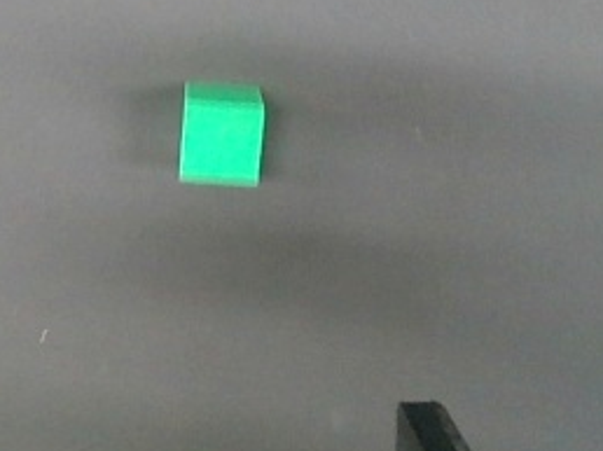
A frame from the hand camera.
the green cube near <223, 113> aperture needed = 3 cm
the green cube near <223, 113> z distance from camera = 40 cm
